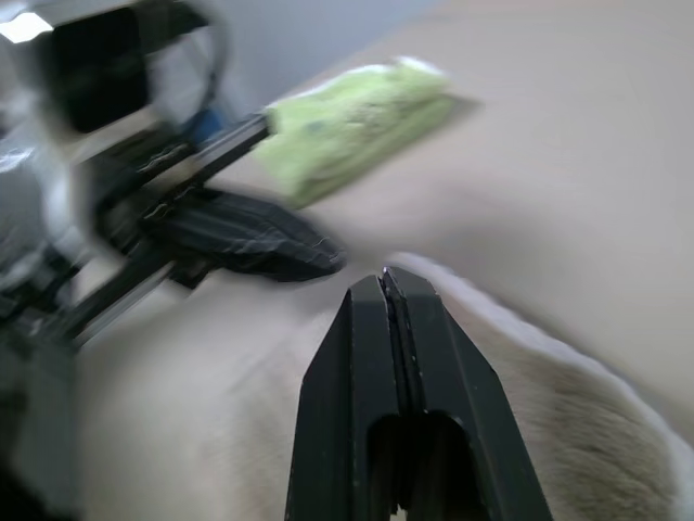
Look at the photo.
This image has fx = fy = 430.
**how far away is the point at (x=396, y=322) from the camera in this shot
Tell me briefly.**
Looks like 7.4cm.

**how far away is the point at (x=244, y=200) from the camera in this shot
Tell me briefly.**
Looks like 16.5cm.

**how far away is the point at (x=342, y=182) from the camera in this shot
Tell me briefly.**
Looks like 35.0cm.

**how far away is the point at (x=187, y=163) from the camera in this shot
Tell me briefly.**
Looks like 16.3cm.

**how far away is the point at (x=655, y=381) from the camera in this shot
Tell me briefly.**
Looks like 14.1cm.

